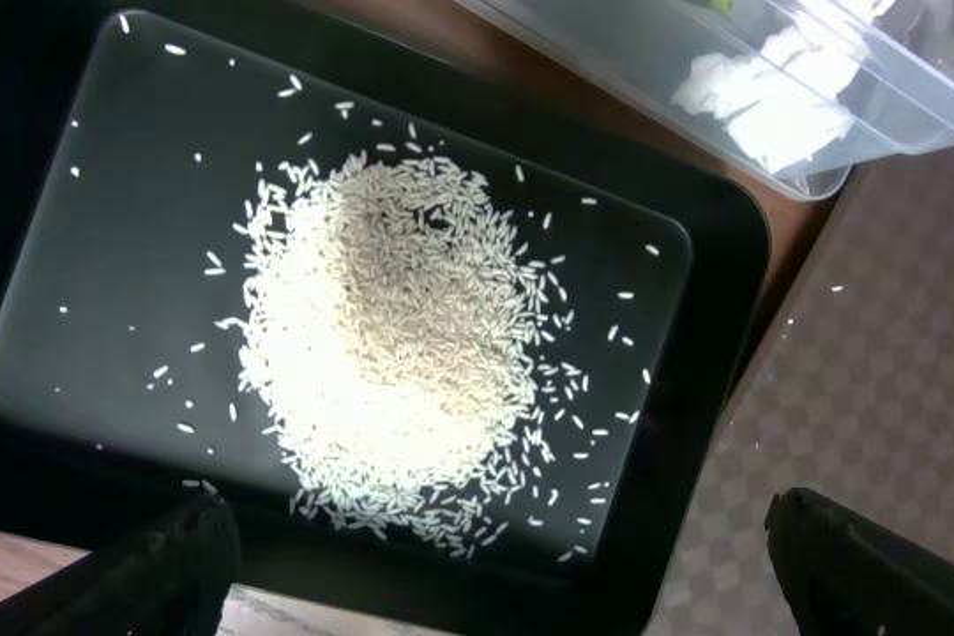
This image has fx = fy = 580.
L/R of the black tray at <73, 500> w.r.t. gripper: left
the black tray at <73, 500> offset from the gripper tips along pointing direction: 8.1 centimetres
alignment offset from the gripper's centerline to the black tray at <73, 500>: 15.0 centimetres to the left; 7.4 centimetres down
